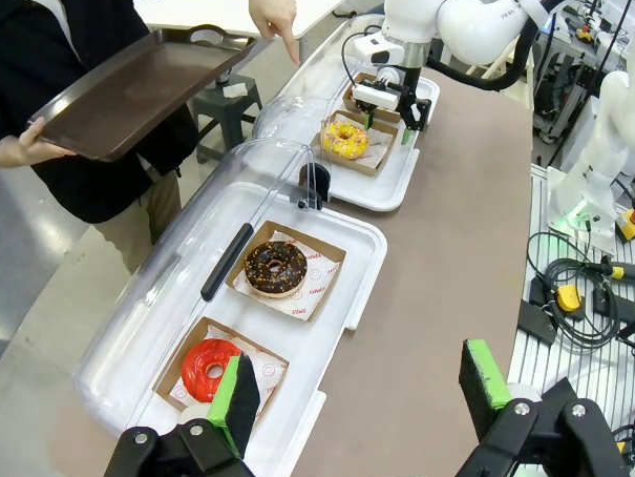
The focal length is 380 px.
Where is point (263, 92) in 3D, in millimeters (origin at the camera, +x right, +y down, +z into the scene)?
(-353, -955, 2359)

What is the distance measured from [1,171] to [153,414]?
2.558 m

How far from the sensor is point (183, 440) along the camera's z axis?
0.087m

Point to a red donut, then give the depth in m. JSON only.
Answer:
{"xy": [211, 370], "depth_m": 0.475}

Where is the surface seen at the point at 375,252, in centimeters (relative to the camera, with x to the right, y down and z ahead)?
(9.0, 2.2, 59.0)

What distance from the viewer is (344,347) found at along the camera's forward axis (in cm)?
52.9

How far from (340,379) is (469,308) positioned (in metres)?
0.237

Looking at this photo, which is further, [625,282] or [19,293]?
[19,293]

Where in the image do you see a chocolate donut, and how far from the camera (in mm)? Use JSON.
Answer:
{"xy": [277, 268], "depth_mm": 565}

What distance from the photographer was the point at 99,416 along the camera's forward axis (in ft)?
1.404

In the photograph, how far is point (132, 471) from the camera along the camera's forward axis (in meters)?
0.073

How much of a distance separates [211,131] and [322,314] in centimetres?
177.0

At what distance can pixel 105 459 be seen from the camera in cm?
41.1

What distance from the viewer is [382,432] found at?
1.517ft

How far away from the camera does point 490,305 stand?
1.872 feet

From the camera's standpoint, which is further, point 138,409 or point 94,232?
point 94,232

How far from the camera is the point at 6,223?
1.704 m

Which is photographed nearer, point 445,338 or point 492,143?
point 445,338

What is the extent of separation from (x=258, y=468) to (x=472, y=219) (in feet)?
1.802
